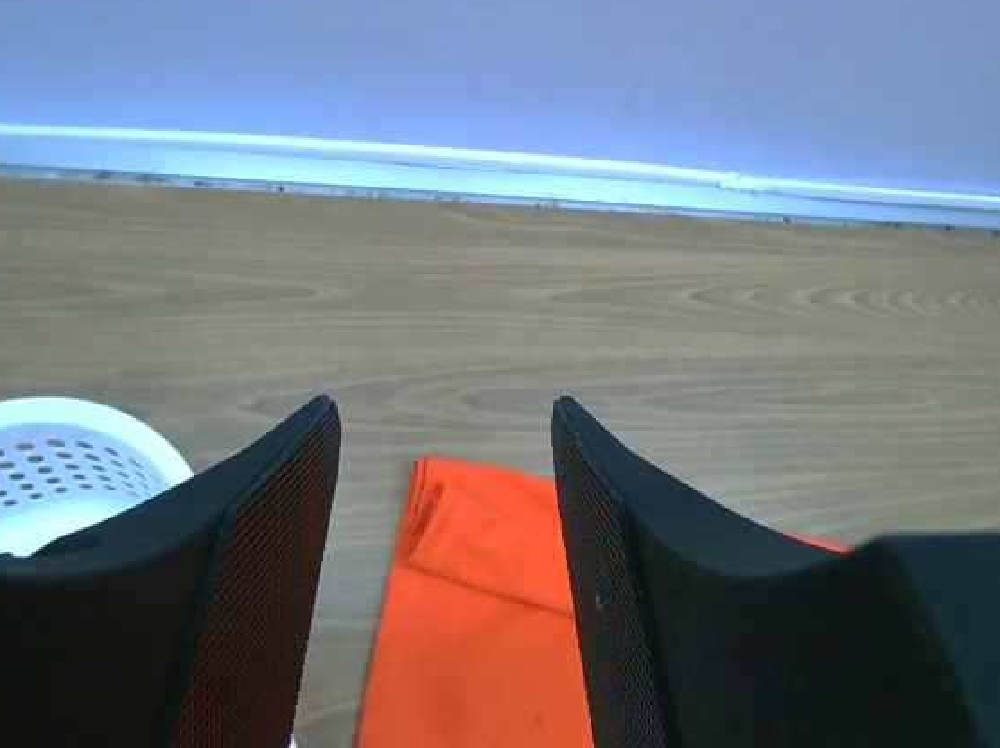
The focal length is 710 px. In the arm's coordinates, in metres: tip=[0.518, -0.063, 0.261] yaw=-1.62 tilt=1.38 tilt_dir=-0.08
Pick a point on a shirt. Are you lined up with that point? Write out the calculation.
Shirt: at (467, 605)
Where the gripper would land if it went straight down: (376, 577)
Gap right in the picture ≈ 0.048 m
Gap up in the picture ≈ -0.014 m
Picture right, in the arm's axes = (cos(yaw), sin(yaw)) = (cos(-1.62), sin(-1.62)) = (-0.049, -0.999)
Picture up, in the arm's axes = (-sin(yaw), cos(yaw)) = (0.999, -0.049)
Move = gap right × picture right + gap up × picture up = 0.048 × (-0.049, -0.999) + (-0.014) × (0.999, -0.049) = (-0.016, -0.047) m
Target = tip + move = (0.518, -0.063) + (-0.016, -0.047) = (0.502, -0.110) m
Length of the move = √((-0.016)² + (-0.047)²) = 0.050 m
Lined up (within 0.02 m)? 0.050 ≥ 0.02, so no
